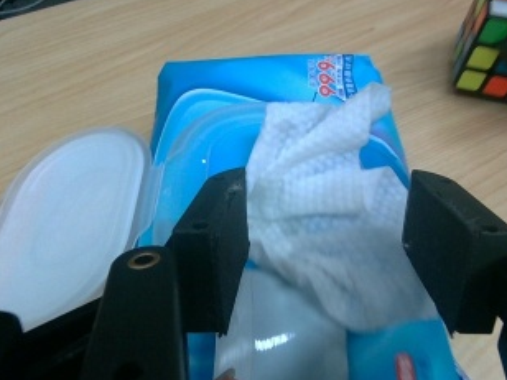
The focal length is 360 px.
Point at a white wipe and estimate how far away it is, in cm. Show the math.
Location: (326, 206)
Endpoints: (305, 105), (353, 328)
Size in pixels = √((353 - 305)² + (328 - 105)²) = 228 px
Actual size ≈ 8.3 cm
Distance from the camera = focal length · actual size / size in pixels = 360 · 8.3 / 228 = 13.1 cm
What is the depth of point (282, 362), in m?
0.10
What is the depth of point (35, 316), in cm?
11.4
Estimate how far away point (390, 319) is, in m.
0.11
